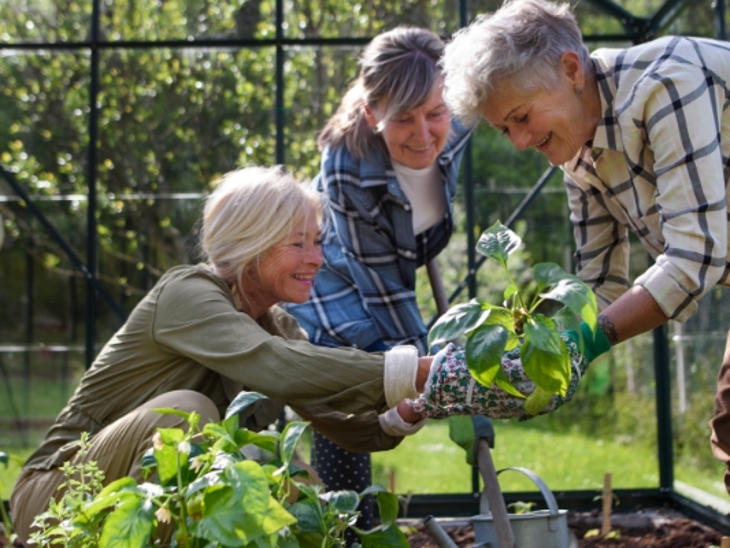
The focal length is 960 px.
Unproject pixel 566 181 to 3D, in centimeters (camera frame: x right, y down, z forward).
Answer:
(43, -20, 207)

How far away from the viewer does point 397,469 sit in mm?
4781

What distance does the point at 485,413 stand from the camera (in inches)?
63.0

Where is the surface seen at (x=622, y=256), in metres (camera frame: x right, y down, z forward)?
(0.54, -0.04, 2.02)

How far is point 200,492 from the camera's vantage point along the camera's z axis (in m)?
1.25

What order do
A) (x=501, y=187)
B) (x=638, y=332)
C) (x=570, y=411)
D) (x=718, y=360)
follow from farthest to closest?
1. (x=570, y=411)
2. (x=501, y=187)
3. (x=718, y=360)
4. (x=638, y=332)

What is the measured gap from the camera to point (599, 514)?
10.8 feet

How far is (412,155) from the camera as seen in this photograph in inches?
90.6

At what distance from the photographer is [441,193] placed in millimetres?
2493

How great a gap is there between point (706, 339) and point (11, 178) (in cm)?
253

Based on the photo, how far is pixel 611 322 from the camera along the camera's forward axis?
4.97 feet

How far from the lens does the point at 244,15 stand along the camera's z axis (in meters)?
3.90

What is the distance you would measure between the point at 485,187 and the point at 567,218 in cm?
34

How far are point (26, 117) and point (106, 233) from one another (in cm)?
67

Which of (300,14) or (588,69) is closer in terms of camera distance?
(588,69)

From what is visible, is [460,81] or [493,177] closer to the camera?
[460,81]

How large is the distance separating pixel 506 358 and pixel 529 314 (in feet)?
0.40

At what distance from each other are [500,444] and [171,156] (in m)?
2.25

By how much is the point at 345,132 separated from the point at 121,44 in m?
1.63

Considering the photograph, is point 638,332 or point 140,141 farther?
point 140,141

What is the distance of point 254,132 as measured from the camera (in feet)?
12.5

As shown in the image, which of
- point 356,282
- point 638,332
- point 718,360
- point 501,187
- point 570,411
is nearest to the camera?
point 638,332

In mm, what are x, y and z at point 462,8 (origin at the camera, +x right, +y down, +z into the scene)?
(370, -1007, 3659)
